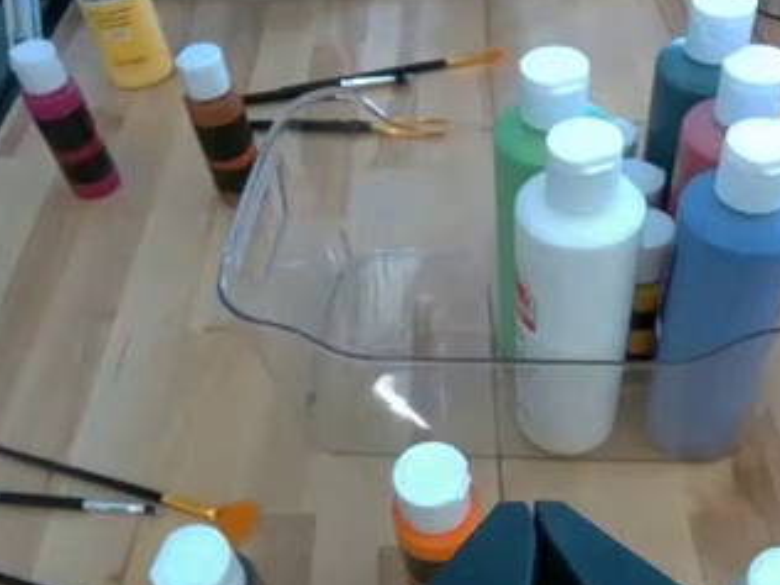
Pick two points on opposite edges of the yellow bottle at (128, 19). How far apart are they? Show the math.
Real size ≈ 4.9 cm
Endpoints: (91, 33), (154, 11)
Size in the image = √((154 - 91)² + (33 - 11)²) = 67 px
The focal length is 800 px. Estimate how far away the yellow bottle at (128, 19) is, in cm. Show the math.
Distance from the camera = focal length × real size / size in the image = 800 × 4.9 / 67 = 58.5 cm
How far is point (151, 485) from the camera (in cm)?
40.0
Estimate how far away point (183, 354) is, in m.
0.451
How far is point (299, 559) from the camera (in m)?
0.372
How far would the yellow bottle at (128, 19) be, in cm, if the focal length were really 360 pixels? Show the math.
Distance from the camera = focal length × real size / size in the image = 360 × 4.9 / 67 = 26.3 cm
